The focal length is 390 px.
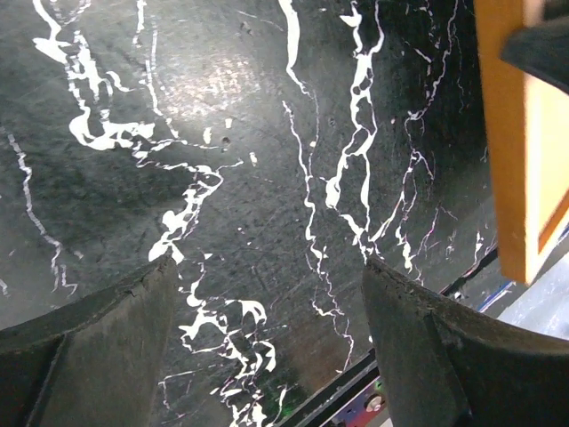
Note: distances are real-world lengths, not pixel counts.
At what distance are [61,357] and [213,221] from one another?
0.432ft

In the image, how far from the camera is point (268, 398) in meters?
0.293

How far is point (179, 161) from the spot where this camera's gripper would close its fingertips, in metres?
0.064

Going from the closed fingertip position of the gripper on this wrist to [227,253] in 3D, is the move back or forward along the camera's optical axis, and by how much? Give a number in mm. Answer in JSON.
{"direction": "forward", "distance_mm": 61}

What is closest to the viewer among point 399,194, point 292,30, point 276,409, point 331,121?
point 292,30

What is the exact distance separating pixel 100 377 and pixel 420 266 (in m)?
0.300

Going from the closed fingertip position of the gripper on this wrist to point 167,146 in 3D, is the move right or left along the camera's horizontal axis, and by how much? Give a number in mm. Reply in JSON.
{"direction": "left", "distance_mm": 44}

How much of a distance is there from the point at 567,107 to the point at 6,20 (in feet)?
0.968

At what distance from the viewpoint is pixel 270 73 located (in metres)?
0.180

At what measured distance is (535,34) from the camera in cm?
15.6

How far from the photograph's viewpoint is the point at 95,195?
15.8 cm

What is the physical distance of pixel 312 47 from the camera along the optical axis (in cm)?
18.6

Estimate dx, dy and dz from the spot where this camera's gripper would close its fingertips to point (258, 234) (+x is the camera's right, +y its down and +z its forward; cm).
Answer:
(-0.8, -0.7, 6.8)

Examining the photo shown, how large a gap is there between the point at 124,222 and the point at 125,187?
1.7 centimetres

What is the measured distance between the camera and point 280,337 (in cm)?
26.8

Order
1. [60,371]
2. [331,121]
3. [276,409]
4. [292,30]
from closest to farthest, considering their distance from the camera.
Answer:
1. [60,371]
2. [292,30]
3. [331,121]
4. [276,409]

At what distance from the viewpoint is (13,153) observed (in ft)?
0.445

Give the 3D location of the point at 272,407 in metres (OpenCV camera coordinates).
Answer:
(-0.009, 0.154, 0.303)

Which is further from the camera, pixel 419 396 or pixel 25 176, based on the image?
pixel 25 176

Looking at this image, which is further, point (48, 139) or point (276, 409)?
point (276, 409)

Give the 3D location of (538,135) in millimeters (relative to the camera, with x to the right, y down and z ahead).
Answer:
(131, -40, 200)

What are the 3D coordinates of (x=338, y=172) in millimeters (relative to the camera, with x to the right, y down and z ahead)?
(32, -25, 231)

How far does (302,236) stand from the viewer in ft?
0.779

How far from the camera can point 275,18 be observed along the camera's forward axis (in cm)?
16.9

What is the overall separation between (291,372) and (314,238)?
11.8 cm

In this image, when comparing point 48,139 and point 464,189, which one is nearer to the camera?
point 48,139

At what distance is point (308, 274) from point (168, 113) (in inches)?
5.56
